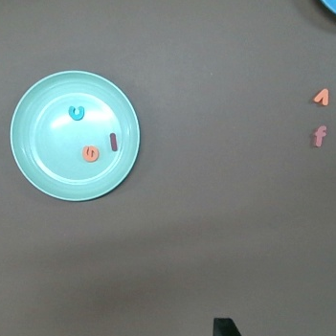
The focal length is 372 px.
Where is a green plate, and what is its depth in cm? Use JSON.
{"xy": [34, 158], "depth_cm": 58.4}
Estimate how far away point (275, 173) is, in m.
0.60
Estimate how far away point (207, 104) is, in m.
0.59
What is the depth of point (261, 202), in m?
0.60
